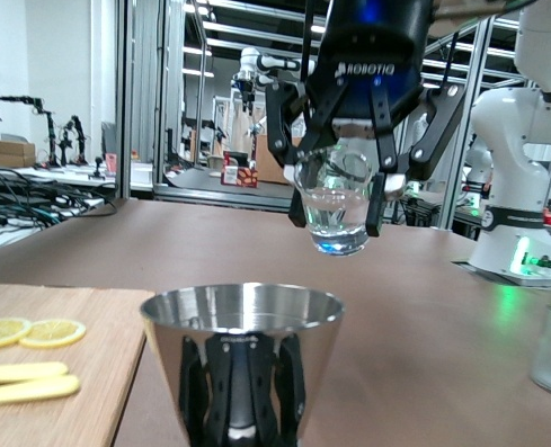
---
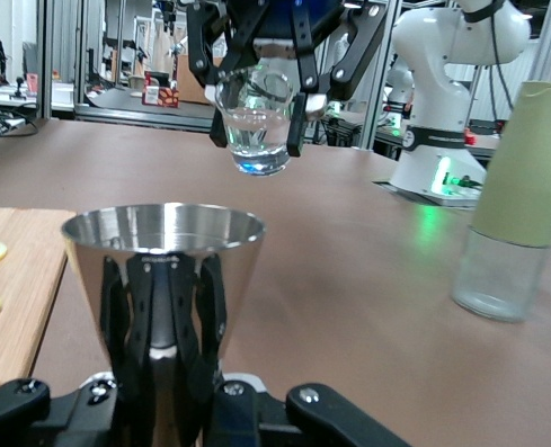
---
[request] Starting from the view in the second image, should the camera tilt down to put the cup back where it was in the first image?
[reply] No
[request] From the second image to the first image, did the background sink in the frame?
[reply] Yes
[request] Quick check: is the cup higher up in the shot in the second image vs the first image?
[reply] Yes
